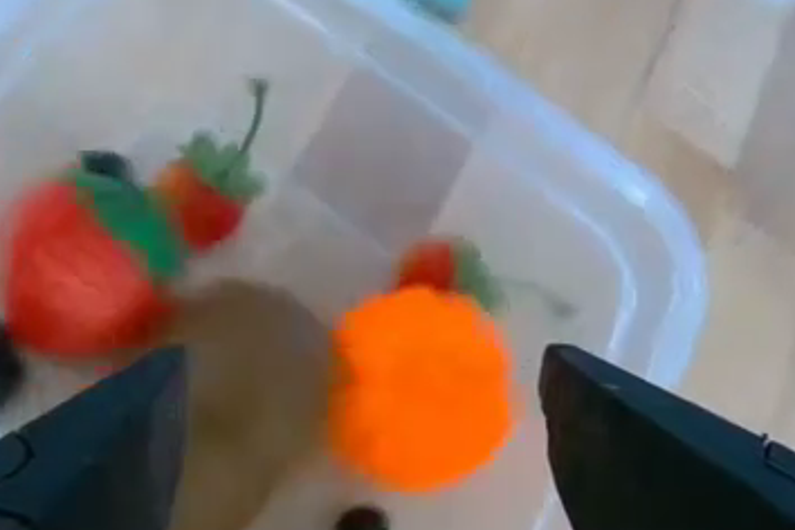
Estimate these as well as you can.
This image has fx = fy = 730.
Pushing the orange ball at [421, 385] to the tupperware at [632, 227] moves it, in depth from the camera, farther
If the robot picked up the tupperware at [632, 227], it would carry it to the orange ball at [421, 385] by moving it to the left in the frame.
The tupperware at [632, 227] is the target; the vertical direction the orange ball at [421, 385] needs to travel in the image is up.
